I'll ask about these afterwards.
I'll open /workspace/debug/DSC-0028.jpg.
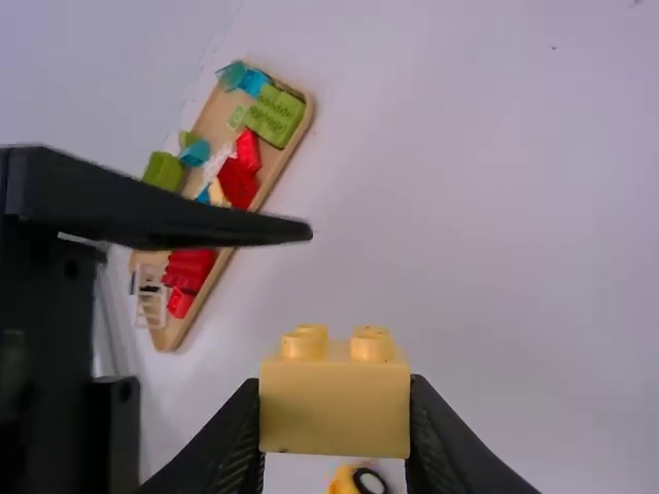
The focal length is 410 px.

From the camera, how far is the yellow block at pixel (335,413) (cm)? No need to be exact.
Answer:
8 cm
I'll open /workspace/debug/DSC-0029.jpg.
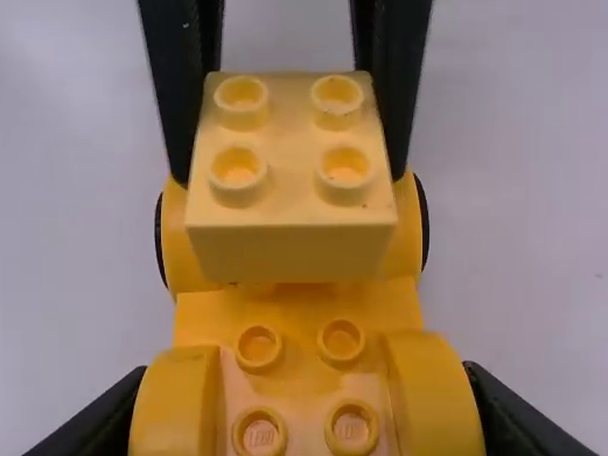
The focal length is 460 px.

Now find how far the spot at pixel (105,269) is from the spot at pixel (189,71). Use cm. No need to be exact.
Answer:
7 cm
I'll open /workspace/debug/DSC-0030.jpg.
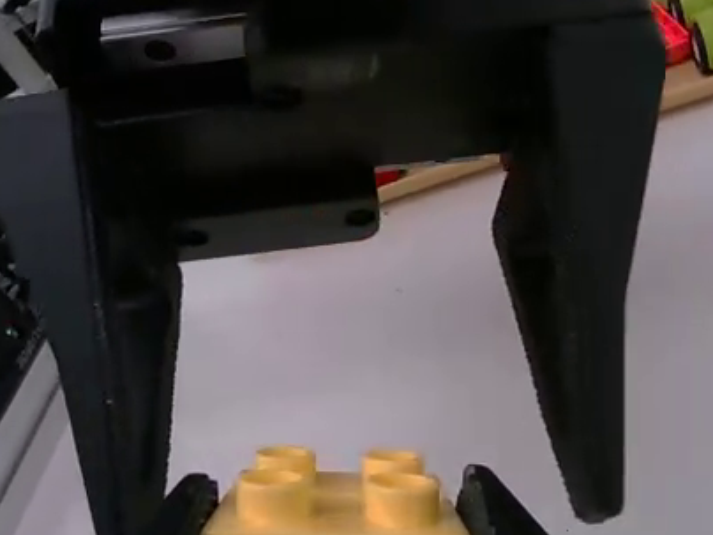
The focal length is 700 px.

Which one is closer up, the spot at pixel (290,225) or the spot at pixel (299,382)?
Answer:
The spot at pixel (290,225)
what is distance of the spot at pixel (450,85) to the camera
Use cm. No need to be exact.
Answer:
13 cm
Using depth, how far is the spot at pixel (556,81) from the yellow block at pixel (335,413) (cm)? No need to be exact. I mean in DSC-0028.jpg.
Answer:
29 cm
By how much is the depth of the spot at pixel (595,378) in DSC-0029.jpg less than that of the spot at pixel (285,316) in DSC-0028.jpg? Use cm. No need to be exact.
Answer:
29 cm
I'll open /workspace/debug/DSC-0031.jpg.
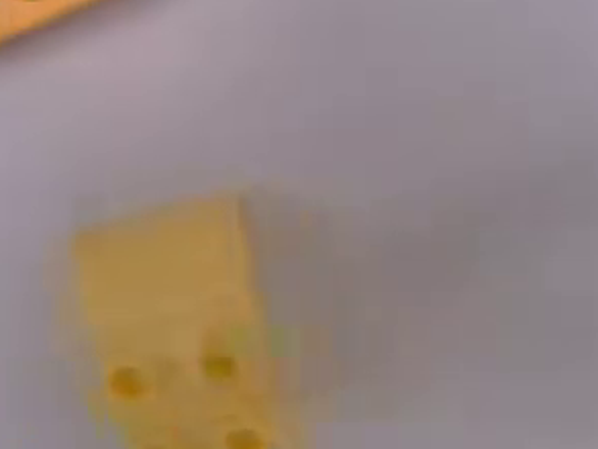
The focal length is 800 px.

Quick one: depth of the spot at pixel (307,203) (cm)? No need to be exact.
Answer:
15 cm
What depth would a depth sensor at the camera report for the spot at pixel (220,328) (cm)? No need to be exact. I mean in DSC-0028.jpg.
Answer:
46 cm
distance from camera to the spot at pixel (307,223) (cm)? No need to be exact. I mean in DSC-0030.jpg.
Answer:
16 cm
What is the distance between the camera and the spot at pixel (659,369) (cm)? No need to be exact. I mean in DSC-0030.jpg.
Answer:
27 cm
